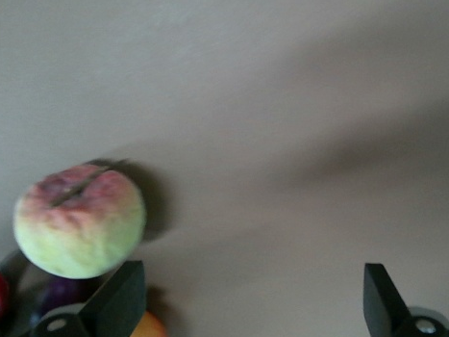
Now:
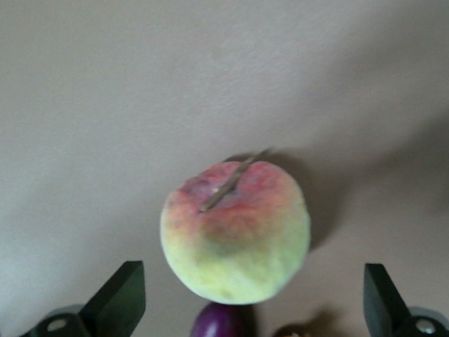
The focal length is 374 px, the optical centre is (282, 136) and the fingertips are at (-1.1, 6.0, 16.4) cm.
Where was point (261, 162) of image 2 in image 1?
[112, 171]
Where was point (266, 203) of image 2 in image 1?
[100, 209]
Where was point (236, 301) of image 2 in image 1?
[66, 276]
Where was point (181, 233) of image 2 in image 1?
[28, 221]
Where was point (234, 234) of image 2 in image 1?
[67, 229]
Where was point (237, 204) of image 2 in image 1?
[78, 206]
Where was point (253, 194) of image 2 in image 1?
[93, 199]
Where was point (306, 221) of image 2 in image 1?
[135, 224]
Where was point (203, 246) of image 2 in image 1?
[43, 234]
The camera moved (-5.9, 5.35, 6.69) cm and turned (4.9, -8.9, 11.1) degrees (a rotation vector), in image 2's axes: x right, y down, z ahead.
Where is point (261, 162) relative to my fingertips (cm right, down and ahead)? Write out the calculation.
Match in image 1: (112, 171)
Lens distortion: small
With the camera's turn undone = (112, 171) rotated by (-4.9, 8.9, -11.1) degrees = (188, 226)
Shift in x = 188 − 261 = -73 px
Pixels from centre = 188 − 282 = -94 px
Depth = (focal length × move right − pixels from centre × move ahead) ÷ shift = (374 × (-5.9) − (-94) × 6.69) ÷ (-73) = (-2206.6 − (-628.86)) ÷ (-73) = -1577.74 ÷ (-73) = 21.6 cm
Right of the camera = (x − centre x) × depth ÷ focal length = (261 − 282) × 21.6 ÷ 374 = -1.2 cm
Down from the camera = (y − centre y) × depth ÷ focal length = (162 − 136) × 21.6 ÷ 374 = 1.5 cm
From the fingertips = (right, down, depth) − fingertips = (-1.2, 1.5, 21.6) − (-1.1, 6.0, 16.4) = (-0.1, -4.5, 5.2) cm
Is that point where the fingertips would close? no
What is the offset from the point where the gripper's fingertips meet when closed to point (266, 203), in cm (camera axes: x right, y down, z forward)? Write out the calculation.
Match in image 1: (100, 209)
Lens distortion: small
With the camera's turn undone = (100, 209) rotated by (-4.9, 8.9, -11.1) degrees = (183, 265)
Shift in x = 183 − 266 = -83 px
Pixels from centre = 183 − 282 = -99 px
Depth = (focal length × move right − pixels from centre × move ahead) ÷ shift = (374 × (-5.9) − (-99) × 6.69) ÷ (-83) = (-2206.6 − (-662.31)) ÷ (-83) = -1544.29 ÷ (-83) = 18.6 cm
Right of the camera = (x − centre x) × depth ÷ focal length = (266 − 282) × 18.6 ÷ 374 = -0.8 cm
Down from the camera = (y − centre y) × depth ÷ focal length = (203 − 136) × 18.6 ÷ 374 = 3.3 cm
From the fingertips = (right, down, depth) − fingertips = (-0.8, 3.3, 18.6) − (-1.1, 6.0, 16.4) = (0.3, -2.7, 2.2) cm
Is that point where the fingertips would close? no
